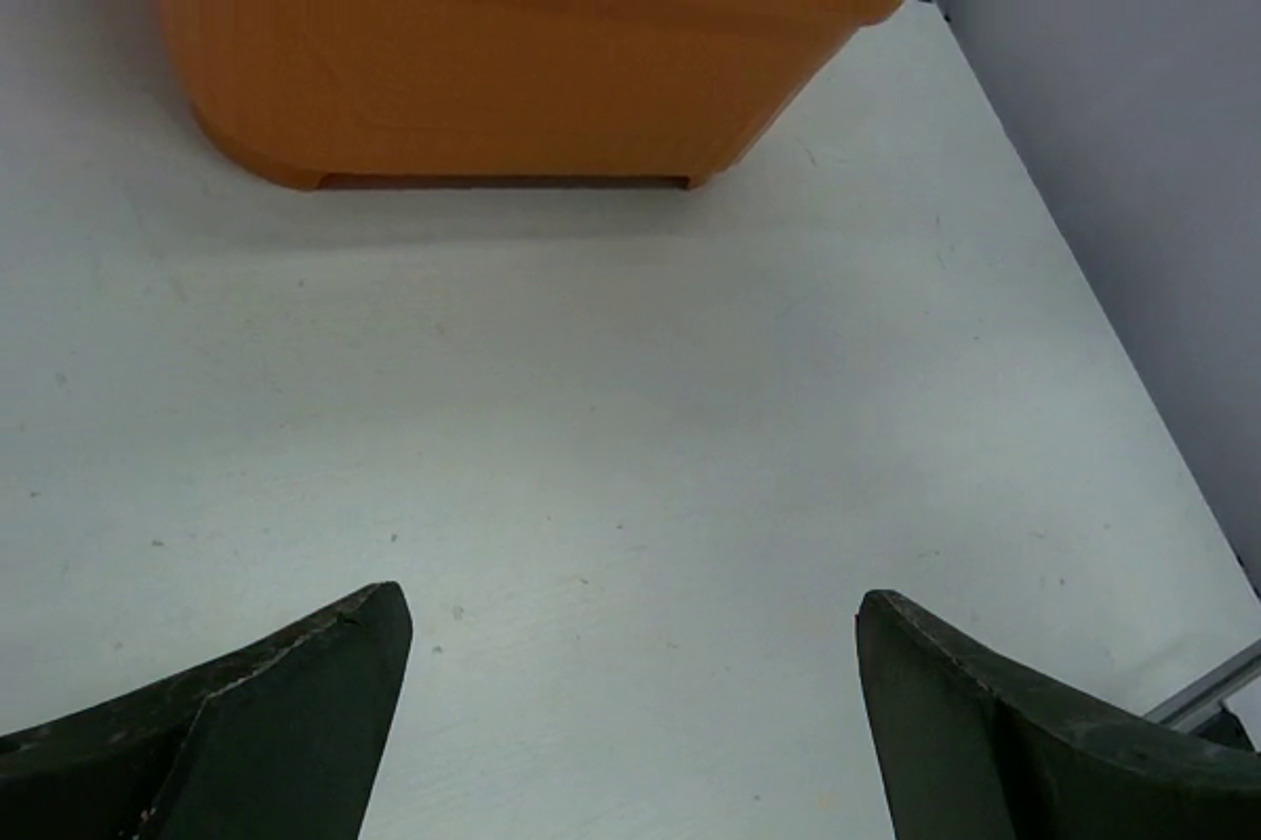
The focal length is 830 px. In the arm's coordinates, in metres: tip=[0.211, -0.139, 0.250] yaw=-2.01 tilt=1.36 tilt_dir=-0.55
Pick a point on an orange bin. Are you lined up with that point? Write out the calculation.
Orange bin: at (508, 87)
Where the gripper would land if it went straight down: (381, 771)
Gap right in the picture ≈ -0.002 m
Gap up in the picture ≈ 0.302 m
Picture right, in the arm's axes = (cos(yaw), sin(yaw)) = (cos(-2.01), sin(-2.01)) = (-0.425, -0.905)
Picture up, in the arm's axes = (-sin(yaw), cos(yaw)) = (0.905, -0.425)
Move = gap right × picture right + gap up × picture up = -0.002 × (-0.425, -0.905) + 0.302 × (0.905, -0.425) = (0.274, -0.127) m
New position = tip + move = (0.211, -0.139) + (0.274, -0.127) = (0.485, -0.266) m
Length of the move = √(0.274² + (-0.127)²) = 0.302 m
Lined up (within 0.02 m)? 0.302 ≥ 0.02, so no
